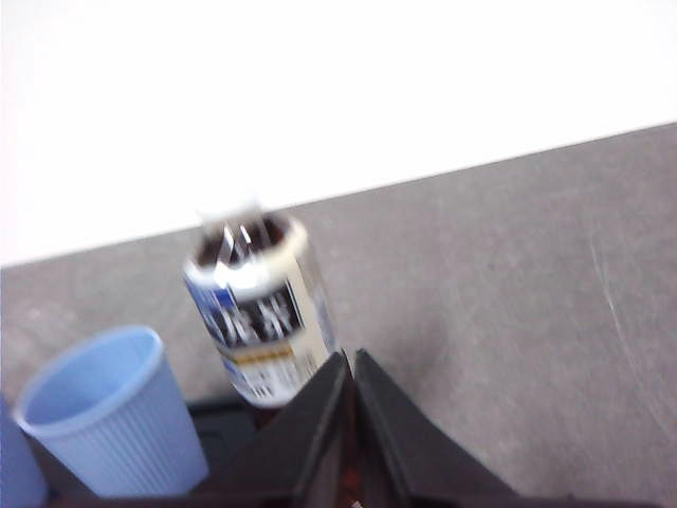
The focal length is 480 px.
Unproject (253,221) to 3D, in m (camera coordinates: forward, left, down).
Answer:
(0.224, 0.044, -0.014)

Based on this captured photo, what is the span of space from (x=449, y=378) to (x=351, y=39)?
0.48 meters

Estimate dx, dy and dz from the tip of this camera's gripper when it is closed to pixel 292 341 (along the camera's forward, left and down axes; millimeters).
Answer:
(107, 27, 13)

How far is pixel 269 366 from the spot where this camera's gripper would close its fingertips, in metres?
0.12

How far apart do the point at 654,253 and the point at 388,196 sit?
0.36 metres

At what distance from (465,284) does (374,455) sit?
15.36 inches

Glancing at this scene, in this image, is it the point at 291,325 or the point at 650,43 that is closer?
the point at 291,325

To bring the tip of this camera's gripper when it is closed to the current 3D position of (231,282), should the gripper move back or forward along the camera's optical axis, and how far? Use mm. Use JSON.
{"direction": "forward", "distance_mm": 88}

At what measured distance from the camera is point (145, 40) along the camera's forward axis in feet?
2.13

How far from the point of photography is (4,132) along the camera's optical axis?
2.350 ft

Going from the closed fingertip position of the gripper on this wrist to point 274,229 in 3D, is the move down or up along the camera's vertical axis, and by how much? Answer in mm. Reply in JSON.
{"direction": "up", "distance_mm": 41}

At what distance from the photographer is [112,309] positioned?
0.59 metres

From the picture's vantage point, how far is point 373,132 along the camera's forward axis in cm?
70.4

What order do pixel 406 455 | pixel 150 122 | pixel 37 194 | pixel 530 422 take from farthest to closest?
1. pixel 37 194
2. pixel 150 122
3. pixel 530 422
4. pixel 406 455

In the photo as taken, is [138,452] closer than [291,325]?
No

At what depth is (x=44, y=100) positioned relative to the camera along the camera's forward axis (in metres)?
0.69

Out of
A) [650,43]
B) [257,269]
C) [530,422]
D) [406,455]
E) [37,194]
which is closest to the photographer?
[406,455]

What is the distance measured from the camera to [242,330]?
0.720 ft

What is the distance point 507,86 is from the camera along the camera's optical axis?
66.2cm

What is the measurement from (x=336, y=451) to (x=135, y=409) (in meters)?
0.20

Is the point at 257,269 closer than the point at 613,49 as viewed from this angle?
Yes

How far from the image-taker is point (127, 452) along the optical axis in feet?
0.87

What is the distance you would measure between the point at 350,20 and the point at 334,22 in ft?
0.07

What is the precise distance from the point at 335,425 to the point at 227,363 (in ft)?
0.48

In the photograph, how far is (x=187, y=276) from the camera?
0.22m

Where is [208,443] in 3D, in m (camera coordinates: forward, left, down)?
(0.357, 0.103, 0.143)

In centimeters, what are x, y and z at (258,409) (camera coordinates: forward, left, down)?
(24.2, 4.5, 8.0)
